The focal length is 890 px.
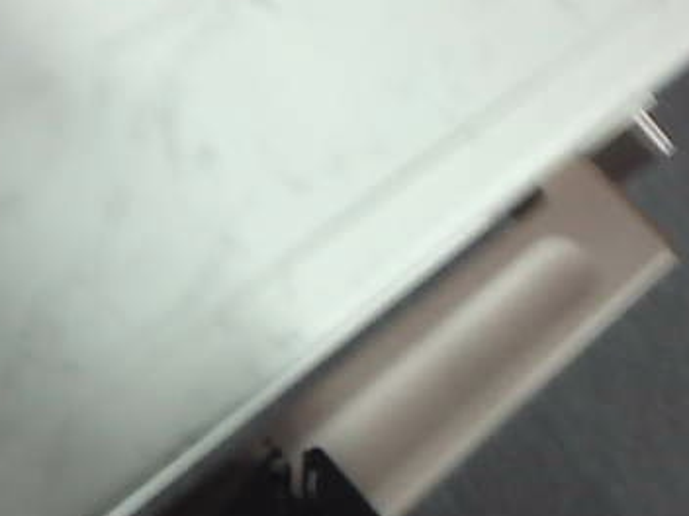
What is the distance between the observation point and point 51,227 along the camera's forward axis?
0.12 m

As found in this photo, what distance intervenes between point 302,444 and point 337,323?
0.063ft

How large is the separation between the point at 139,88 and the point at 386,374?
0.06 m

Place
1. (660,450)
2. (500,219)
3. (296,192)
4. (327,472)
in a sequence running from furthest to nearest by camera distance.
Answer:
(660,450) > (500,219) > (296,192) > (327,472)

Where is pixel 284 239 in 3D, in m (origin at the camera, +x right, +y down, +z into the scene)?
(-0.009, -0.003, 0.129)

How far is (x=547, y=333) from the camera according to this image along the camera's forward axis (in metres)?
0.15

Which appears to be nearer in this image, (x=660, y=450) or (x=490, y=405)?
(x=490, y=405)

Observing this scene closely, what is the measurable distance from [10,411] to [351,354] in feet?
0.17

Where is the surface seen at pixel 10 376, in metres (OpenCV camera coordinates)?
(-0.043, 0.015, 0.111)

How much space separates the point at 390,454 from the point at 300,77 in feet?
0.20

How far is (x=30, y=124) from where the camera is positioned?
123 millimetres

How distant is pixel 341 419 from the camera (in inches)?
5.32

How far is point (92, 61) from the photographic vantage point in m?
0.13

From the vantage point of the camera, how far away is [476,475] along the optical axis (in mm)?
344

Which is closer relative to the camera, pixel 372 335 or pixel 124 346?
pixel 124 346

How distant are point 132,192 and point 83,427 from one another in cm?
3.4

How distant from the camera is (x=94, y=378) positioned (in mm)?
114

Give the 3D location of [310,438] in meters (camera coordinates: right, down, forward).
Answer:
(-0.005, 0.027, 0.133)

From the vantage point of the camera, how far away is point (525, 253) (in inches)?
6.09

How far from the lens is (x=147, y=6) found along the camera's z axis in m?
0.14

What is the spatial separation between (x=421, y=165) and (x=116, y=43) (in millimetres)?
50

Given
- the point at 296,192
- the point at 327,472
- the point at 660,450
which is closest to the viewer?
the point at 327,472
